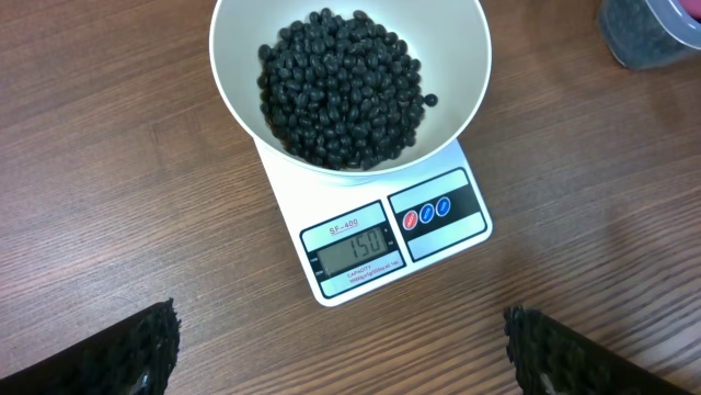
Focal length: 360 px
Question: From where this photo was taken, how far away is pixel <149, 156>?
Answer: 0.293 m

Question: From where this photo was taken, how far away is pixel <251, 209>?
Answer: 0.290 m

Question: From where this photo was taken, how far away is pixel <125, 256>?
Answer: 0.277 m

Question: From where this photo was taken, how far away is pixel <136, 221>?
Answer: 0.282 m

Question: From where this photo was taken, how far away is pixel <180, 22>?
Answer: 0.317 m

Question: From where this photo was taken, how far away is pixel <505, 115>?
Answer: 0.321 m

